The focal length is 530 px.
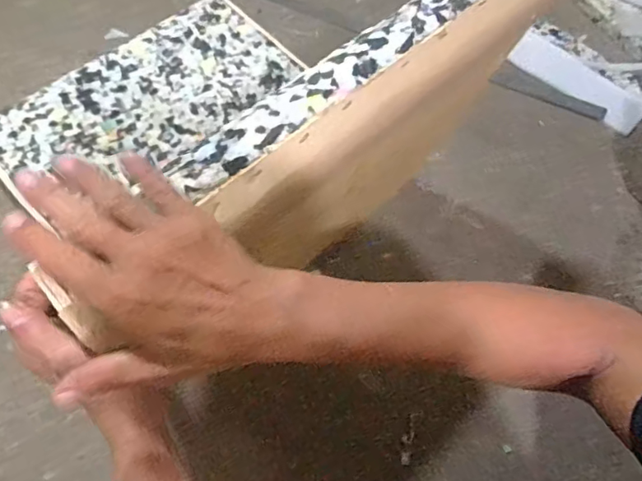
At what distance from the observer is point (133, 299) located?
29.6cm

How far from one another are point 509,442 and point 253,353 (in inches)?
22.65

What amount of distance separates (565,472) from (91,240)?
707 mm

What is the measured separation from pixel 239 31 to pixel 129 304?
2.622 feet

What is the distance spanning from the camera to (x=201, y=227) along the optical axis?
1.062 ft

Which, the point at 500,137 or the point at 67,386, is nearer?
the point at 67,386

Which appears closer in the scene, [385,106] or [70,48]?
[385,106]

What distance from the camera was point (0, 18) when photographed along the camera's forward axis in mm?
1225

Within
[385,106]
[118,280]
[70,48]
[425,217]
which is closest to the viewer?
[118,280]

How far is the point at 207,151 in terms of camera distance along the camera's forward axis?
0.373 meters

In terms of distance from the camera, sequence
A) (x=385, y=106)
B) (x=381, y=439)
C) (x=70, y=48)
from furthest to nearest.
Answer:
(x=70, y=48) > (x=381, y=439) > (x=385, y=106)

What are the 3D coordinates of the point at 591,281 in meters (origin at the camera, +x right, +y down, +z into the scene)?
(0.437, 0.067, 0.822)

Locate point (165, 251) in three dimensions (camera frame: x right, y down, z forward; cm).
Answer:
(-8.8, 0.6, 30.8)

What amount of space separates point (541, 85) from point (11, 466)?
3.625ft

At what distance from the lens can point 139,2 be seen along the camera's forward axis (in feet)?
4.000

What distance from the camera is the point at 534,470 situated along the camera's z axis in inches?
28.69

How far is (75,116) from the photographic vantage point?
88.8 centimetres

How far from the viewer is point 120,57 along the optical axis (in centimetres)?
94.7

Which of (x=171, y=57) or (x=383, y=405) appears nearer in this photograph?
(x=383, y=405)

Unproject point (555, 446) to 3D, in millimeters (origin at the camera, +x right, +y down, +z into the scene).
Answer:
(336, 293, 731)

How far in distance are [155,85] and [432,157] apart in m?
0.498

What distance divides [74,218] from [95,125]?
63.5 centimetres

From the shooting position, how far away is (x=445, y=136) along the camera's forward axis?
37.65 inches
